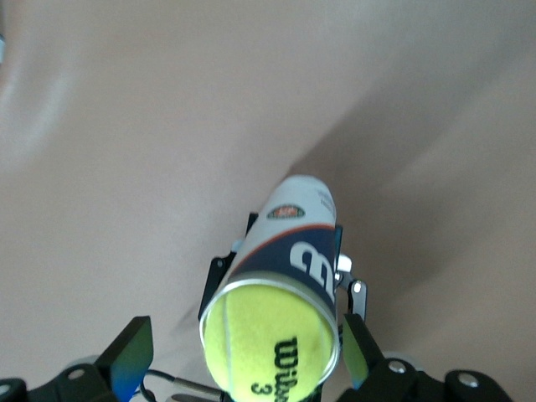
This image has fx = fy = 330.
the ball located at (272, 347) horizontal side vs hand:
right
